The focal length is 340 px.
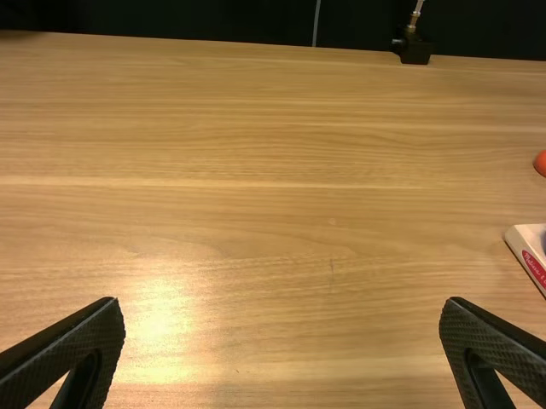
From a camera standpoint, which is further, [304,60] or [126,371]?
[304,60]

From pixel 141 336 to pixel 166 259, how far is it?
0.057m

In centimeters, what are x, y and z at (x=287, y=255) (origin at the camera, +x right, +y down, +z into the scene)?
(0.9, 4.0, 25.5)

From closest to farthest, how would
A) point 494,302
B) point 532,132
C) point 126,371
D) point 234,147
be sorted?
point 126,371 → point 494,302 → point 234,147 → point 532,132

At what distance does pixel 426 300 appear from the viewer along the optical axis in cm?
23.6

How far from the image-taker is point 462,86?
1.641ft

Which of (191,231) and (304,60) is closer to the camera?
(191,231)

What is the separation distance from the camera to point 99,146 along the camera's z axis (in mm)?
332

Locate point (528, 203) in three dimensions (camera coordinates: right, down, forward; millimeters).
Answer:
(244, 0, 319)

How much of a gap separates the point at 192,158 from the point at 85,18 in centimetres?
38.5

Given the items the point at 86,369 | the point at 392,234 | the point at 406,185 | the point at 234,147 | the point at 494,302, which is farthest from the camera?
the point at 234,147

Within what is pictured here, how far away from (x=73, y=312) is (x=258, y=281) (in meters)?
0.120

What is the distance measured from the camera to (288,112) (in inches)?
15.93

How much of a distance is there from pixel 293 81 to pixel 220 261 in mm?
313

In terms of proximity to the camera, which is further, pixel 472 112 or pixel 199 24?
pixel 199 24

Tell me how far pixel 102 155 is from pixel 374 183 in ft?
0.869

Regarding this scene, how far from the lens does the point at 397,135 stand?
387 mm

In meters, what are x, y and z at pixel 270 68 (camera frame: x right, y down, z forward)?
(-0.007, -0.198, 0.491)

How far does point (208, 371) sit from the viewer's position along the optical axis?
0.191 metres

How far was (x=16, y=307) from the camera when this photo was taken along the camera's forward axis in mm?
209

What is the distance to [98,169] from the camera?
0.308 m

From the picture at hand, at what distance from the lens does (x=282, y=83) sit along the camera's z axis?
457mm

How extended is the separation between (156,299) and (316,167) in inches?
7.58
